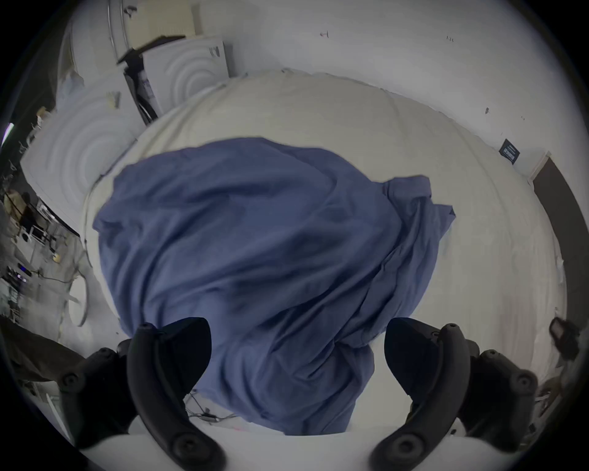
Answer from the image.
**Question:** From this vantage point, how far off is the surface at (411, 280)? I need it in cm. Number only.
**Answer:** 15.5

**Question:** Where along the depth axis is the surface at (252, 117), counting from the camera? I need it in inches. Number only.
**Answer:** 13.0

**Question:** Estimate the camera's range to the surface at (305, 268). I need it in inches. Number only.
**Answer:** 6.6

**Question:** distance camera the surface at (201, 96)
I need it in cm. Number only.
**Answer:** 46.5

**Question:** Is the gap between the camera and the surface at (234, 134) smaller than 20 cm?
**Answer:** no

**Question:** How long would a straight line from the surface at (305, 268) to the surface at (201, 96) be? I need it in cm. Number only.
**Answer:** 74.4

